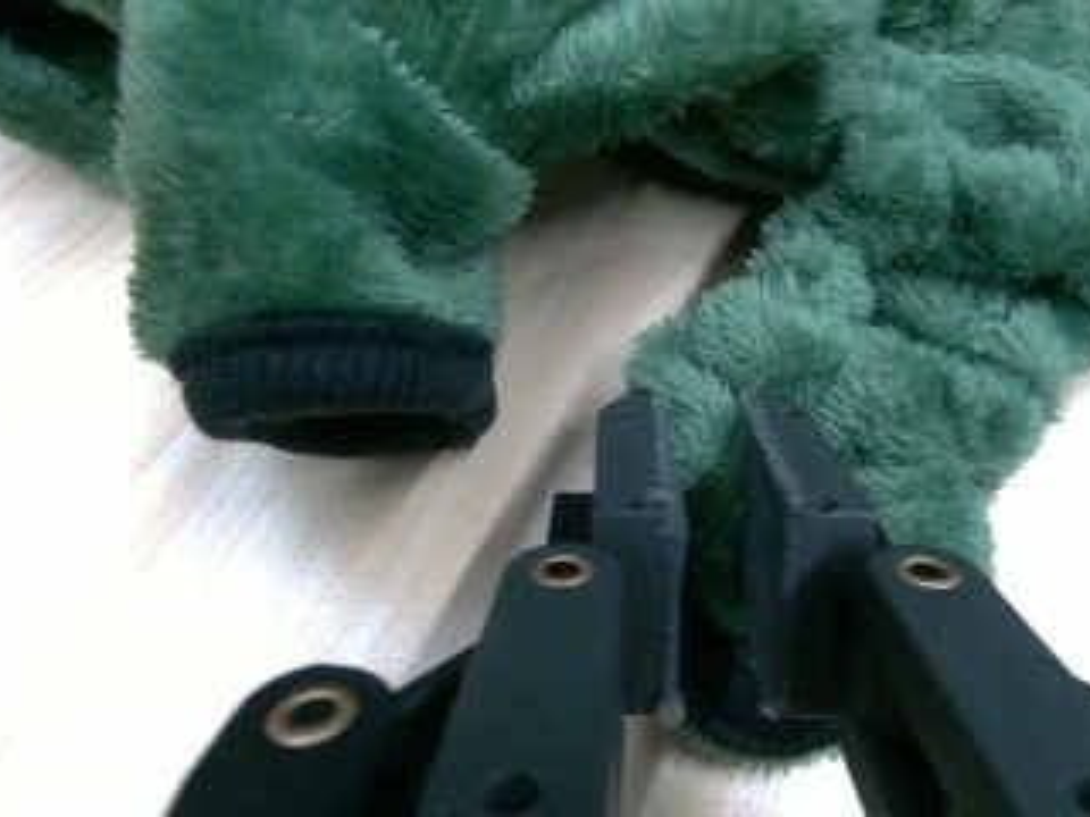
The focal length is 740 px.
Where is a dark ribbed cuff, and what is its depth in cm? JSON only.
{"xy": [328, 372], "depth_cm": 9.1}
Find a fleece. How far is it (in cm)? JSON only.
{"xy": [935, 257], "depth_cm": 11.0}
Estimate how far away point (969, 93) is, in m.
0.114
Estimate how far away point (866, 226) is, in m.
0.112
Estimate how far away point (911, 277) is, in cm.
11.0
